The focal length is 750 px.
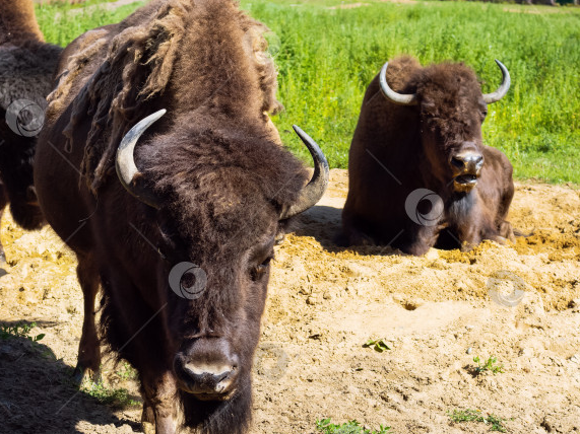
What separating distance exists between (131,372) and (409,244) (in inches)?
135

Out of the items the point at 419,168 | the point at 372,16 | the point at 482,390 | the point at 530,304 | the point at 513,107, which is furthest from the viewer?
the point at 372,16

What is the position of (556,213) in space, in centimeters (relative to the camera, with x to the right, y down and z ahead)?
(302, -4, 872)

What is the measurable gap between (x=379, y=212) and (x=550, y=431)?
3694 mm

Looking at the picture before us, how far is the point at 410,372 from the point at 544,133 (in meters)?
9.00

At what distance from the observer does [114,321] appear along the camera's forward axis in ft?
12.1

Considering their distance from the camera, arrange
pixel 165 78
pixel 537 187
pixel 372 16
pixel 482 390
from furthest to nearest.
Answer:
pixel 372 16
pixel 537 187
pixel 482 390
pixel 165 78

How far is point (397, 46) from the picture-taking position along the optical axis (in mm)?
16484

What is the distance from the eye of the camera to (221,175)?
2859 mm

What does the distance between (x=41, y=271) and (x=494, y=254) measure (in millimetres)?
4005

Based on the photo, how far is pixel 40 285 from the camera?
6183mm

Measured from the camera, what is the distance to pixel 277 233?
317 centimetres

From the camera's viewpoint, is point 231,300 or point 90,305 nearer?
point 231,300

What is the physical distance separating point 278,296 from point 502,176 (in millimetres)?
3618

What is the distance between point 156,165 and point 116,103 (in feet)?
2.29

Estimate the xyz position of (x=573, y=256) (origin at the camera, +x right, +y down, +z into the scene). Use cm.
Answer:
(259, 36, 704)

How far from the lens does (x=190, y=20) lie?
3573mm

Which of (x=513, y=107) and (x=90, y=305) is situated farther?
(x=513, y=107)

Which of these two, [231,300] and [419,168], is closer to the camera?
[231,300]

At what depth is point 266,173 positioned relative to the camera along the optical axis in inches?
117

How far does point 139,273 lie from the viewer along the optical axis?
3.35m

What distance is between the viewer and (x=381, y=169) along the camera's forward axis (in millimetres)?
7820

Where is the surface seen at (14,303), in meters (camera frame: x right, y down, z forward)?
(-2.19, 0.69, 5.87)
